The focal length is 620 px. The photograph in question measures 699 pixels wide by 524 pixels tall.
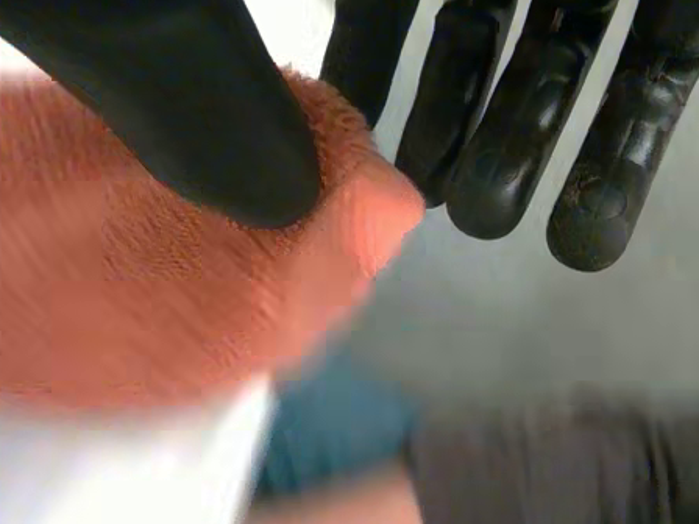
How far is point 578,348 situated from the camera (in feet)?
2.84

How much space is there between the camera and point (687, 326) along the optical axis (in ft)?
2.67

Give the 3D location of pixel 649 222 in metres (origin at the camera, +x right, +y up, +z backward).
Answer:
(0.365, 0.048, -0.720)

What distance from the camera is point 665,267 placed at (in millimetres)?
756

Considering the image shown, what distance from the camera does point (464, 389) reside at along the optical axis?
962mm

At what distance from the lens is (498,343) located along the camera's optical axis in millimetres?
888

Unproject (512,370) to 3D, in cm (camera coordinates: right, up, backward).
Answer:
(24.7, -16.4, -91.7)

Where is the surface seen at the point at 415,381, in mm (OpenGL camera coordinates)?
(105, -188, -968)

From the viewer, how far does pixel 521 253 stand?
778 millimetres

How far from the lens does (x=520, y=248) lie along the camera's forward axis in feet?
2.54

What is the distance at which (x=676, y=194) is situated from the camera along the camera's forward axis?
2.264 ft

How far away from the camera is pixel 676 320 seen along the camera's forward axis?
0.81 m
